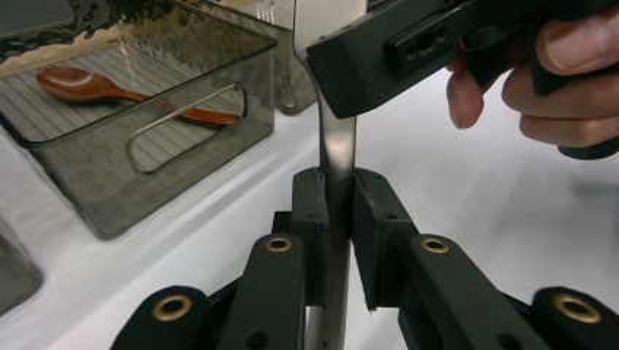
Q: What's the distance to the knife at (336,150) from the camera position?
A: roughly 9.7 centimetres
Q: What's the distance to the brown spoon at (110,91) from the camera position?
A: roughly 27.4 centimetres
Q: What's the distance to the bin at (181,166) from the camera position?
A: roughly 20.2 centimetres
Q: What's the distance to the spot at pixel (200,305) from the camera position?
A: roughly 5.3 centimetres
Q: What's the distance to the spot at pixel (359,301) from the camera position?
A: roughly 17.3 centimetres
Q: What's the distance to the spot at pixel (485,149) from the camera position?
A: roughly 27.1 centimetres
